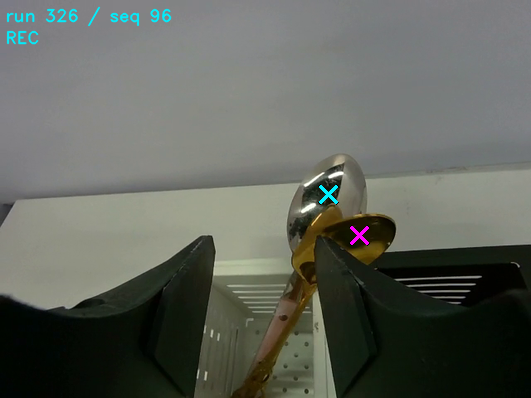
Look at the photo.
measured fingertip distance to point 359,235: 1.7 inches
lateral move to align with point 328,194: right 1.3 inches
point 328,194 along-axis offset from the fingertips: 1.0 inches
